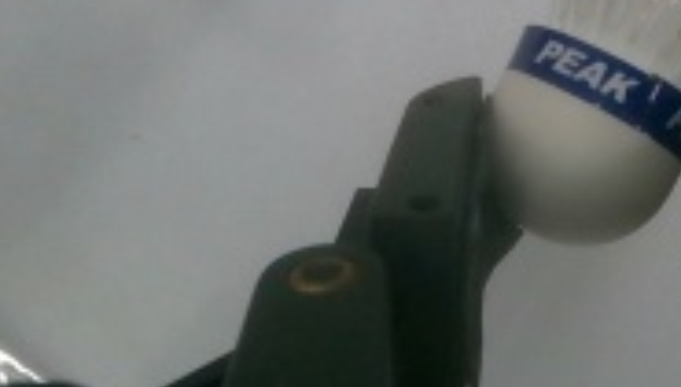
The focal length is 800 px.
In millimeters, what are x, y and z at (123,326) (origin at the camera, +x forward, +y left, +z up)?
(237, 56, -34)

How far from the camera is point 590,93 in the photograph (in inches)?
3.55

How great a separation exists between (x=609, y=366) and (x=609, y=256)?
0.034 m

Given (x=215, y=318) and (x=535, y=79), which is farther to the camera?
(x=215, y=318)

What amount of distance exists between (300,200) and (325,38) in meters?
0.049

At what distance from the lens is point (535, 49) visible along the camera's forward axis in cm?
9.6

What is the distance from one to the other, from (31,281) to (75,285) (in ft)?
0.035

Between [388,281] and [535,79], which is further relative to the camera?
[535,79]

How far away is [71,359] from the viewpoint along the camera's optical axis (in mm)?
236

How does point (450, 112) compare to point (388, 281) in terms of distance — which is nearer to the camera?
point (388, 281)

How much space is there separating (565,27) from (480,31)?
15.8 centimetres

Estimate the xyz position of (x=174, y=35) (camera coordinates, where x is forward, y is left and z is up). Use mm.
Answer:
(244, 47, 47)

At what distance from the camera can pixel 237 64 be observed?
0.245m

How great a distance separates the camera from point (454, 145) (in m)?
0.090

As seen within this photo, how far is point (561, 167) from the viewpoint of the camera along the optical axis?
93 mm

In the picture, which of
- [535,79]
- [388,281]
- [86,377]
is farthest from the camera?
[86,377]

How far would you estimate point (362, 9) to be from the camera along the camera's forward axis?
248 millimetres

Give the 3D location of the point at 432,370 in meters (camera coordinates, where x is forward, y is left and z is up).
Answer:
(0.079, -0.009, -0.017)

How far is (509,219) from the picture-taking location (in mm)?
105

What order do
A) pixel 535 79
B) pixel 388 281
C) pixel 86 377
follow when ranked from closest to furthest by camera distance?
1. pixel 388 281
2. pixel 535 79
3. pixel 86 377

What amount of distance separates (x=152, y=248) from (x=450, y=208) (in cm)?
17.3

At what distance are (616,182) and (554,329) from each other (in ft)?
0.524

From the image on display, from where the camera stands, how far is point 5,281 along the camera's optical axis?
237 mm
